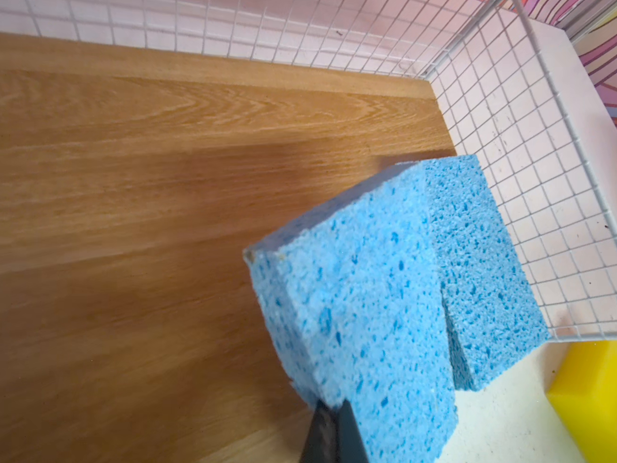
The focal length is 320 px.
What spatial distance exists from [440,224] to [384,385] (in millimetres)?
102

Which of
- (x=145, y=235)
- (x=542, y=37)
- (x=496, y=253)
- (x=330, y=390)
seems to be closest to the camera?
(x=330, y=390)

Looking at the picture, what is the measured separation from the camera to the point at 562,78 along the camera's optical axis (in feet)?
1.303

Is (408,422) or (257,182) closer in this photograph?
(408,422)

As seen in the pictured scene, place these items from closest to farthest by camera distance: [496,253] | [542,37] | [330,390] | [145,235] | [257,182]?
[330,390] → [145,235] → [257,182] → [496,253] → [542,37]

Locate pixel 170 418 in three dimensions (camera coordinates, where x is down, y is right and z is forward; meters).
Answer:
(0.061, -0.048, 0.113)

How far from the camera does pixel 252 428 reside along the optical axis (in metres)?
0.122

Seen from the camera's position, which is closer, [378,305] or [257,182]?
[378,305]

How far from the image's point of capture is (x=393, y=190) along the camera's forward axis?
0.332 ft

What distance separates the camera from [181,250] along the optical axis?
0.133 meters

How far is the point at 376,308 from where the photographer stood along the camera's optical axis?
0.096m

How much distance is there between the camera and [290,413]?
12.8cm

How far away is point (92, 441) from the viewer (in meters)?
0.104

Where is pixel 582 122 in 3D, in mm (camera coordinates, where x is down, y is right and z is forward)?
(-129, 349, 379)

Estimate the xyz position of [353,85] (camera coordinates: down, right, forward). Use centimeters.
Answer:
(-8.8, 3.0, 20.6)

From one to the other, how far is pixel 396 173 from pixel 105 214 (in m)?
0.109

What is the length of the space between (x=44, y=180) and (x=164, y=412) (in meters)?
0.089

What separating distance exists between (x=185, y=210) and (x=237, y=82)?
0.240 ft

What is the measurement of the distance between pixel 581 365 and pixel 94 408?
0.909 feet

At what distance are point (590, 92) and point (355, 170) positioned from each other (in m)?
0.474

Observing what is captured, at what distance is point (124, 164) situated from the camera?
0.135 m

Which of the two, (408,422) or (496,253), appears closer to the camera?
(408,422)

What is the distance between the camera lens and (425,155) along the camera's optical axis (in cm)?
21.4
